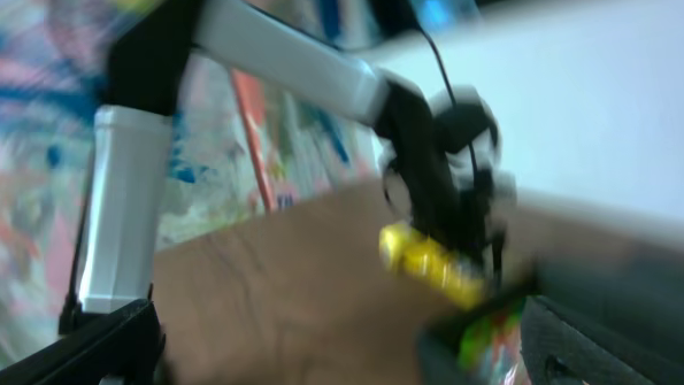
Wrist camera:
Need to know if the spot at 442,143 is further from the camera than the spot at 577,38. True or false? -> false
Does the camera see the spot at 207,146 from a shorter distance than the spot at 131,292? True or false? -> false
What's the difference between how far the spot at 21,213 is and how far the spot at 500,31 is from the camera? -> With the spot at 500,31 set to zero depth, the spot at 21,213 sits at 25 centimetres.
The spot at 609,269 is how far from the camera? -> The estimated depth of the spot at 609,269 from the camera is 50 centimetres.
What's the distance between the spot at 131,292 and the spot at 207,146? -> Measured in 3D, the distance from the spot at 131,292 to the spot at 207,146 is 90 centimetres.
